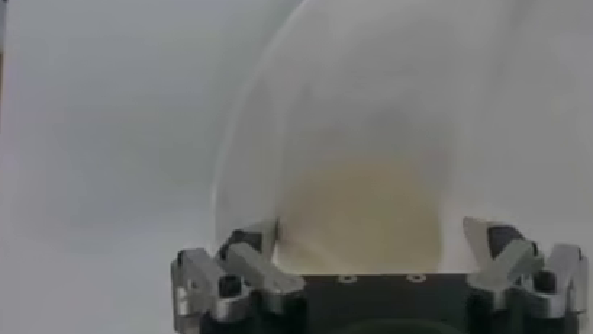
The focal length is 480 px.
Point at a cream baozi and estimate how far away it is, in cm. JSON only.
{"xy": [360, 208], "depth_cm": 24.7}
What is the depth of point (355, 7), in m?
0.23
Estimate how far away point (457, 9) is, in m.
0.23
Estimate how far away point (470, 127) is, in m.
0.24
